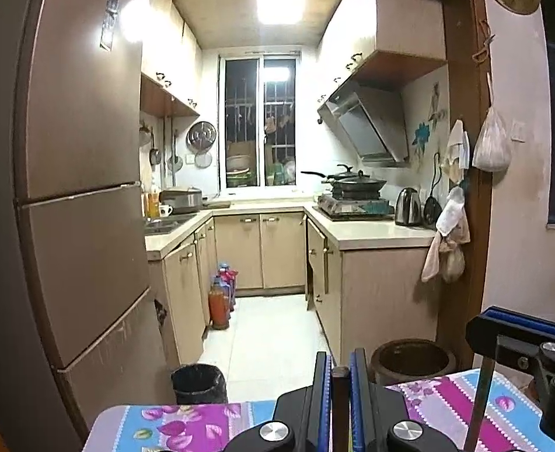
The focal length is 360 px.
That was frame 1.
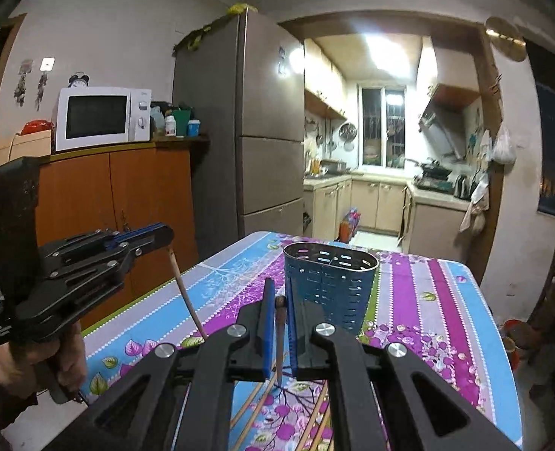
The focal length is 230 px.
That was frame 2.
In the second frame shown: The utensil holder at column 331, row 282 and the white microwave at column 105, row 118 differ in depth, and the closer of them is the utensil holder.
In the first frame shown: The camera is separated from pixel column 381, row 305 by 5 feet.
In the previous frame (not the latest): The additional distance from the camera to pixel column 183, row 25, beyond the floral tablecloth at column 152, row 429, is 6 feet.
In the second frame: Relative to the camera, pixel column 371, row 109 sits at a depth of 10 feet.
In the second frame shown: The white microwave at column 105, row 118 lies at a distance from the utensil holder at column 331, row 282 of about 3 feet.
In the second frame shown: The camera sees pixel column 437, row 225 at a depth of 5 feet.
